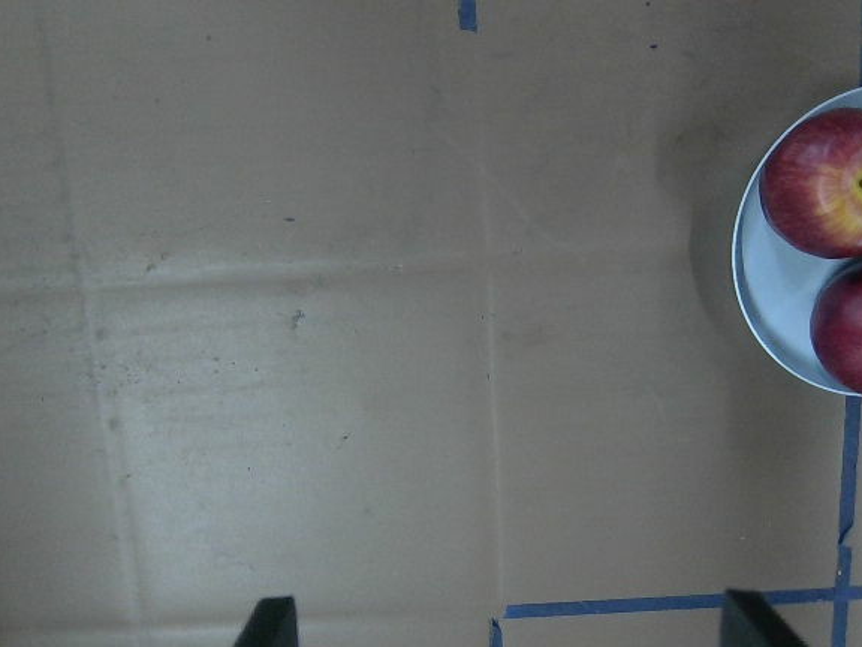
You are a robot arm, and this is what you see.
How far left or right, up or down, and forward or back must the fingertips move to reach the plate located at (777,280)?
The plate located at (777,280) is 18.8 cm to the right, 8.2 cm up and 27.7 cm forward.
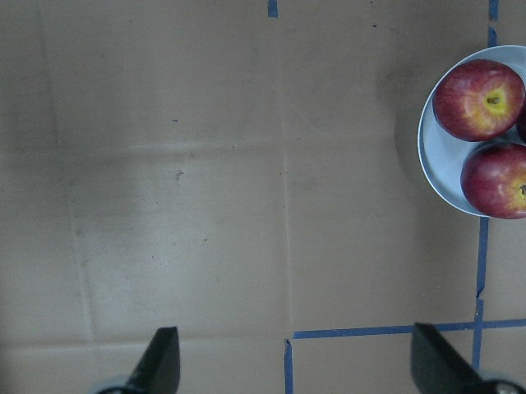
How far left or right, up or down, and forward or back must the fingertips move to reach the plate located at (442,153)?
The plate located at (442,153) is 18.8 cm to the right, 8.2 cm up and 27.8 cm forward.
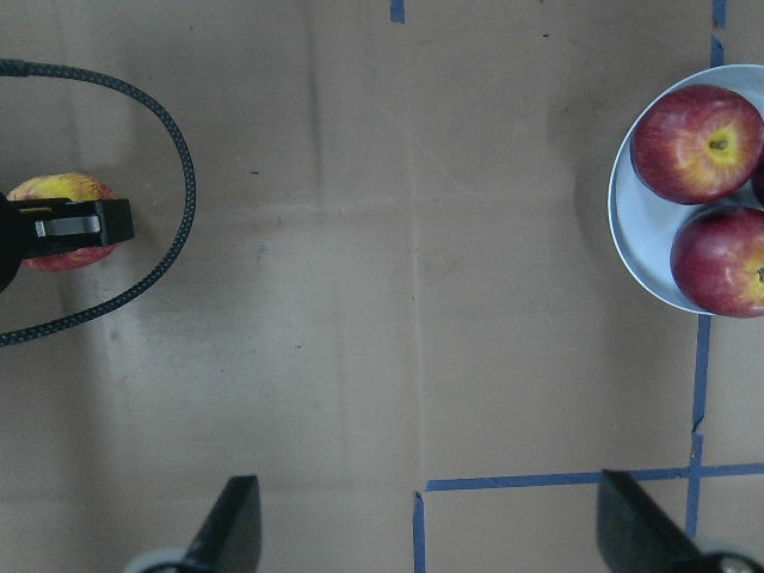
How far left or right, up or down, and forward or back must the fingertips move to reach the plate located at (646,221)?
The plate located at (646,221) is 19.1 cm to the right, 8.4 cm up and 27.7 cm forward.
